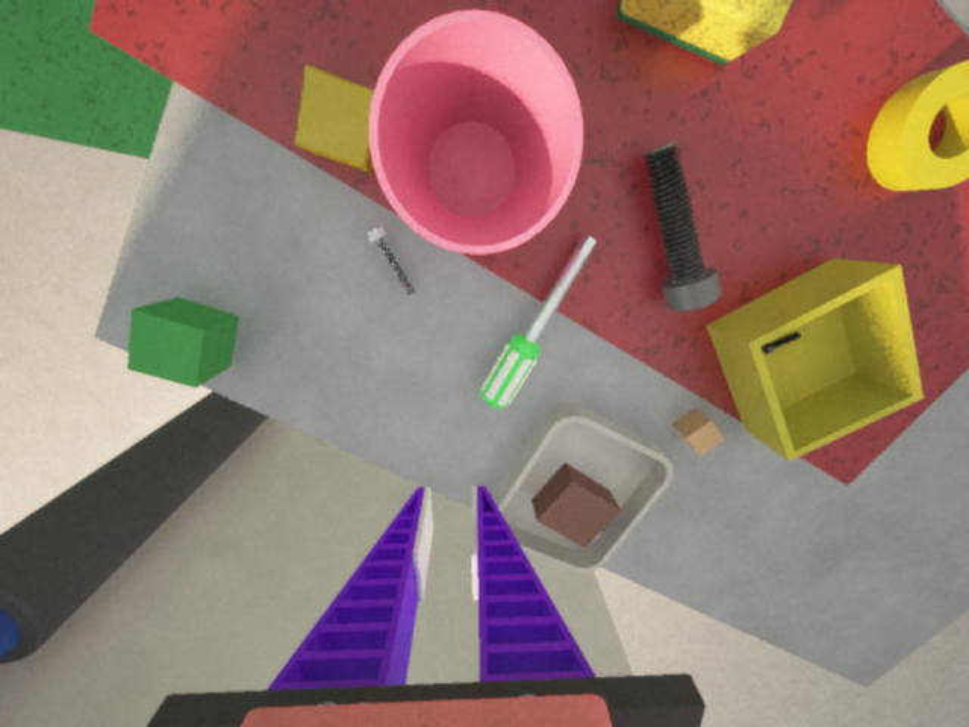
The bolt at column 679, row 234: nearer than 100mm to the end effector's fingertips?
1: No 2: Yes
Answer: 1
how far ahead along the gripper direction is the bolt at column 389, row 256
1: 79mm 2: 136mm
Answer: 2
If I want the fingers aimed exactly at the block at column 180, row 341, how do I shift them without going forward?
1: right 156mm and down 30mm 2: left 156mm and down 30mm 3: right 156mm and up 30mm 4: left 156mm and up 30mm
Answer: 4
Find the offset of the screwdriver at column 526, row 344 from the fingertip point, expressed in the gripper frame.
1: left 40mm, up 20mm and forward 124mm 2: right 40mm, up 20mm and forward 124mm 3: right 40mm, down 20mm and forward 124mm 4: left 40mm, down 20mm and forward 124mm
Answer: 2
